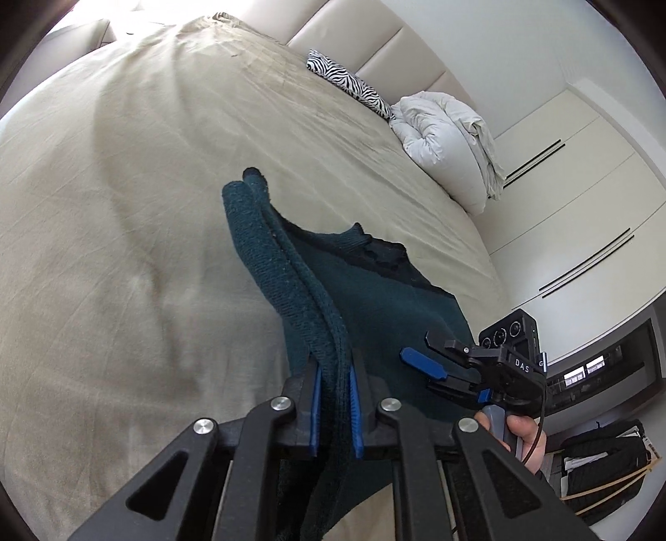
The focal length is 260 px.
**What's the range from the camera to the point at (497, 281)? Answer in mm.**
around 1009 mm

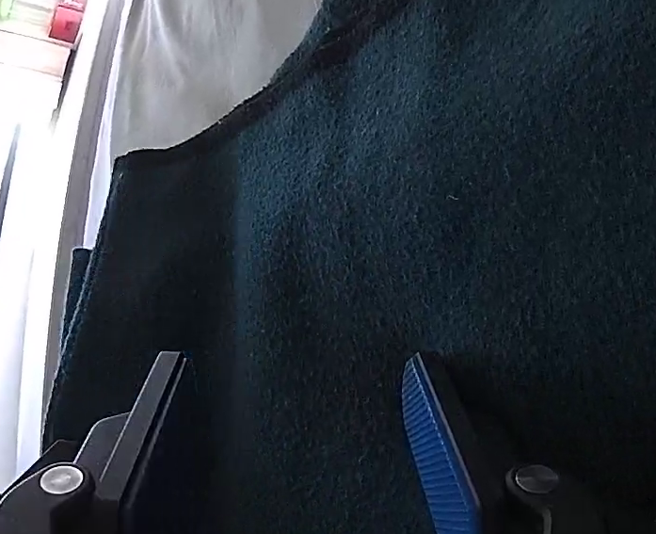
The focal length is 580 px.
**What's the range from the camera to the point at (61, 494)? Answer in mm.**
around 74 mm

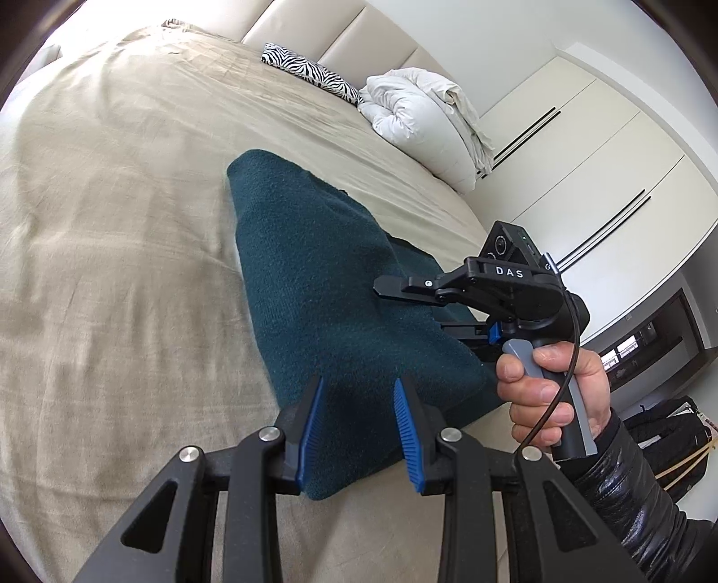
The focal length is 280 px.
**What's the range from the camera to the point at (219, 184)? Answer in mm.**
around 224 mm

